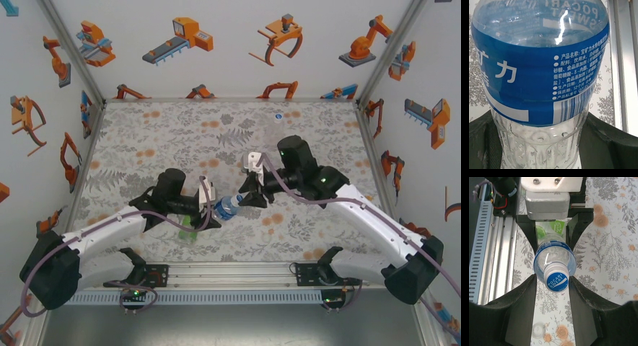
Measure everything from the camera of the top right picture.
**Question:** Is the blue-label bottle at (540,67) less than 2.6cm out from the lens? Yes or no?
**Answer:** no

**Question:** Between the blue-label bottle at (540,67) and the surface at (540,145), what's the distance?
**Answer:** Around 5.1cm, point to point.

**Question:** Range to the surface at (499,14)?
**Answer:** The surface at (499,14) sits about 6.8cm away.

